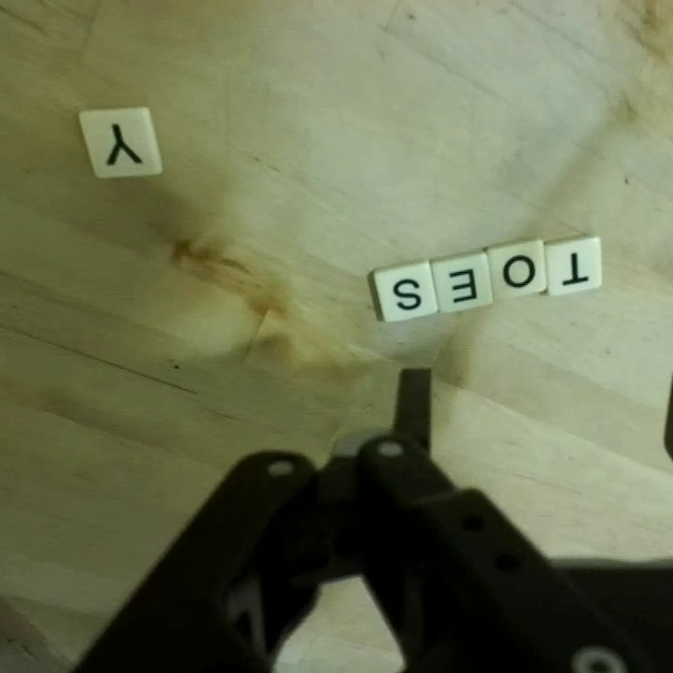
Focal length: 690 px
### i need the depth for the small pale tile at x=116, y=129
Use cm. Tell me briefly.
The distance from the camera to the small pale tile at x=116, y=129 is 19.2 centimeters.

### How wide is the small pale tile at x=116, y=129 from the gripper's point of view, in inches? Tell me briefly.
The small pale tile at x=116, y=129 has a width of 0.8 inches.

